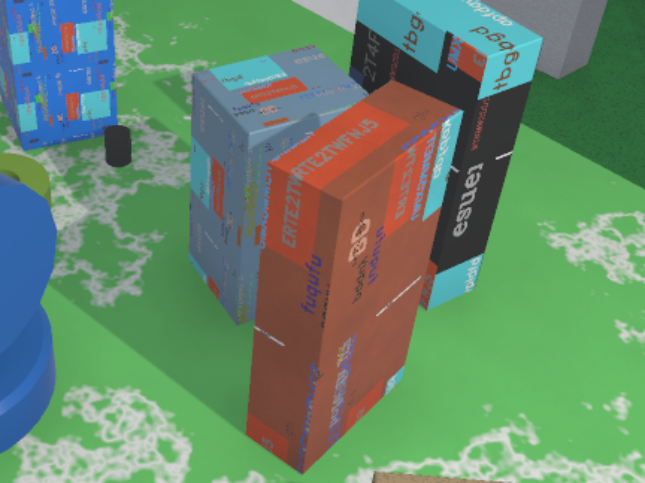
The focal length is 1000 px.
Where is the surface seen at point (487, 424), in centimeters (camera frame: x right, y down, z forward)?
(8.6, 9.7, 53.9)

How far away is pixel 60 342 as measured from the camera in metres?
0.550

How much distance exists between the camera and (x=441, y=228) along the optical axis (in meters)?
0.565

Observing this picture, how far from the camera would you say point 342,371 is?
476mm

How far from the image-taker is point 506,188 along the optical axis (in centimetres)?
70.5

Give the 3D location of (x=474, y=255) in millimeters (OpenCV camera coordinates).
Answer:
(87, 8, 597)

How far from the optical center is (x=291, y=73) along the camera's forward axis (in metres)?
0.538

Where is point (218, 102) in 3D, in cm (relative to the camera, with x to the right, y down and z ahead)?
(-5.3, -7.1, 51.1)

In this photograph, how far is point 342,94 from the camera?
1.725ft

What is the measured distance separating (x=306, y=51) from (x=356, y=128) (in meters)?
0.144

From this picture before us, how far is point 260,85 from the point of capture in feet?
1.724

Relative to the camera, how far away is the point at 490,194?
0.568m

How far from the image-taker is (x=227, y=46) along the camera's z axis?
82.2 cm
